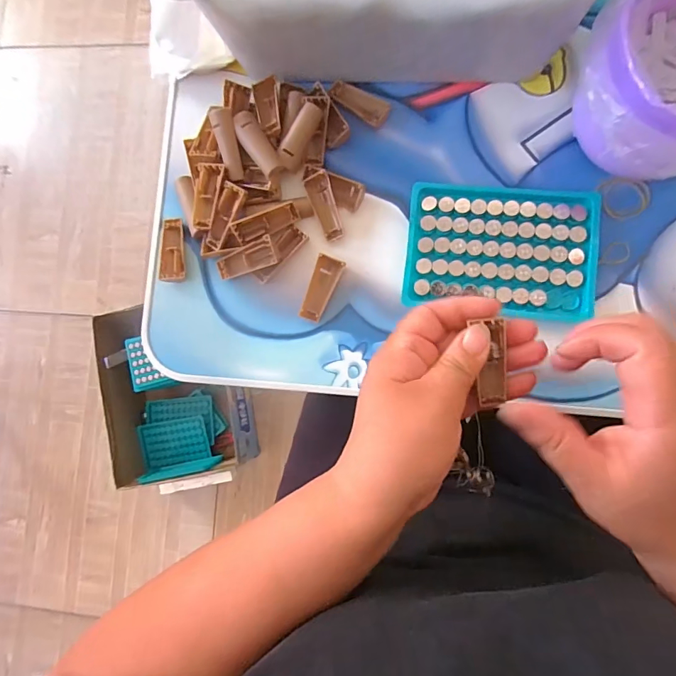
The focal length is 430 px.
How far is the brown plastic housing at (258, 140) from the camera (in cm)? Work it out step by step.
Opposite edges: (238, 112), (277, 174)
Actual size ≈ 5.5 cm
Size in the image = √((277 - 238)² + (174 - 112)²) = 73 px
Depth = focal length · actual size / size in the image = 430 · 5.5 / 73 = 32.4 cm
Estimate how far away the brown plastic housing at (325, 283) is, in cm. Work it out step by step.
Opposite edges: (333, 257), (307, 320)
Actual size ≈ 5.1 cm
Size in the image = √((333 - 307)² + (320 - 257)²) = 68 px
Depth = focal length · actual size / size in the image = 430 · 5.1 / 68 = 32.2 cm
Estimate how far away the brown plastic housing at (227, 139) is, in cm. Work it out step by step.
Opposite edges: (218, 106), (237, 181)
Actual size ≈ 5.8 cm
Size in the image = √((237 - 218)² + (181 - 106)²) = 77 px
Depth = focal length · actual size / size in the image = 430 · 5.8 / 77 = 32.4 cm
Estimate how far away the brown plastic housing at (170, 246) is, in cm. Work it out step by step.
Opposite edges: (172, 219), (171, 282)
Actual size ≈ 5.0 cm
Size in the image = √((172 - 171)² + (282 - 219)²) = 63 px
Depth = focal length · actual size / size in the image = 430 · 5.0 / 63 = 34.1 cm
